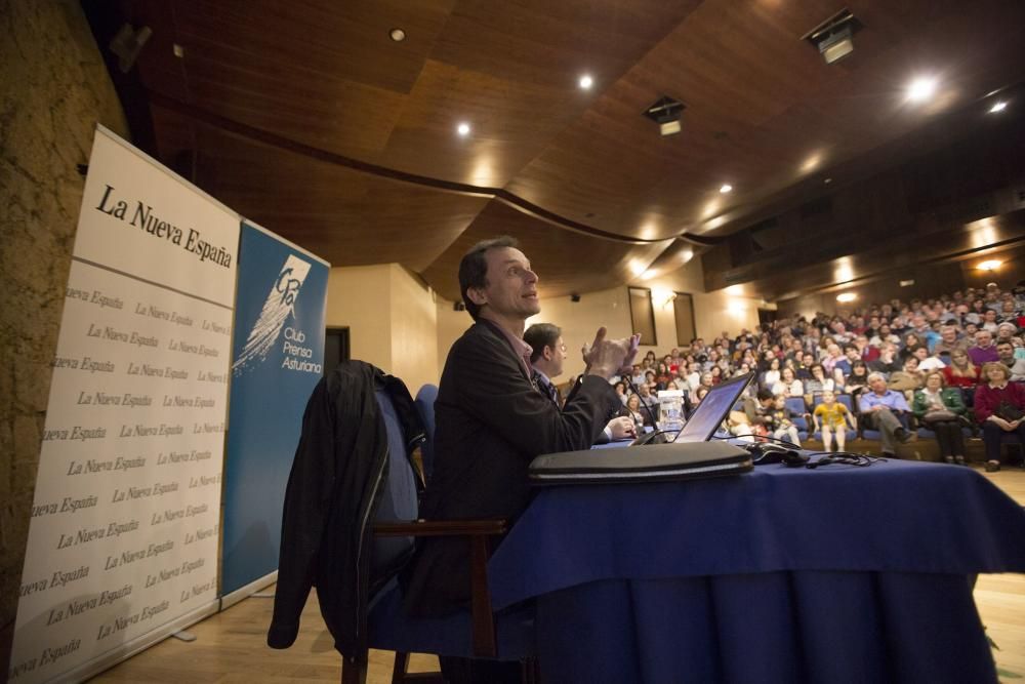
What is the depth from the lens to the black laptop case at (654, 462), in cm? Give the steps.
Edge pixels: (528, 471), (752, 455)
True span across the view ≈ 33.3 cm
Span in pixels = √((752 - 528)² + (471 - 455)²) = 225 px
Focal length ≈ 470 px
Distance = focal length × true span / span in pixels = 470 × 33.3 / 225 = 69.6 cm
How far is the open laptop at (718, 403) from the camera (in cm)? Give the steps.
Edge pixels: (673, 442), (753, 372)
True span across the view ≈ 24.2 cm
Span in pixels = √((753 - 673)² + (442 - 372)²) = 106 px
Distance = focal length × true span / span in pixels = 470 × 24.2 / 106 = 107.3 cm
